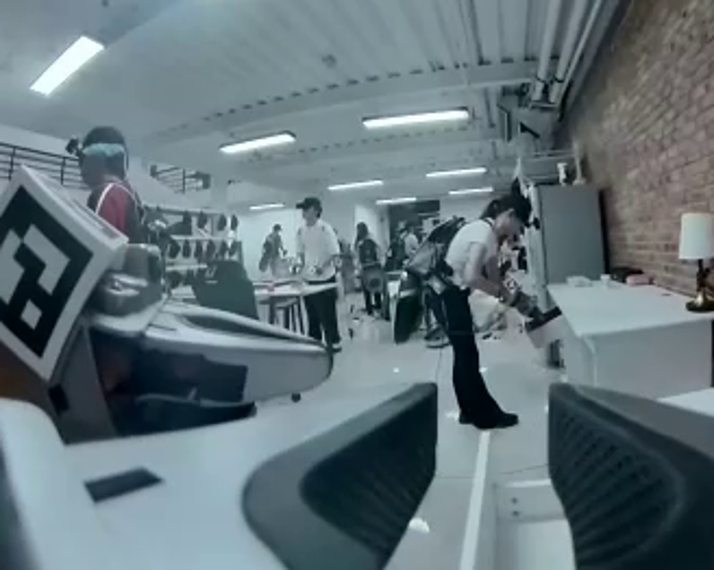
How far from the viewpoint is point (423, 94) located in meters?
3.40

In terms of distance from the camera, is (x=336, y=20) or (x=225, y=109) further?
(x=225, y=109)

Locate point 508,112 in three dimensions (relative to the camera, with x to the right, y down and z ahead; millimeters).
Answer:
(1662, -2036, 3205)

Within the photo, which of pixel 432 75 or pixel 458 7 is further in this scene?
pixel 432 75

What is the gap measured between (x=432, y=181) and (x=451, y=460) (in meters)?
3.12

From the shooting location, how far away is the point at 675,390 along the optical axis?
806mm

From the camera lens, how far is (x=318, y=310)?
3.42 metres

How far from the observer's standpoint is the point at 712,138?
2.100 feet

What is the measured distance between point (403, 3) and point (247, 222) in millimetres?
3605

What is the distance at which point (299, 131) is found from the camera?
13.827 ft

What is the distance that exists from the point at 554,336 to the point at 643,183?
3.597ft

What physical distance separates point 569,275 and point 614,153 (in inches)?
41.48

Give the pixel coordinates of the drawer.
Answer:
[514,540]

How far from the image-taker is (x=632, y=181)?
146.5cm

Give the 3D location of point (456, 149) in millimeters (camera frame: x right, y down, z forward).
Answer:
(1126, -1650, 3642)

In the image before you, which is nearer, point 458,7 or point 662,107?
point 662,107

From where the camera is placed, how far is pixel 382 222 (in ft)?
13.62

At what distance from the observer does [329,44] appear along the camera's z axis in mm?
2645
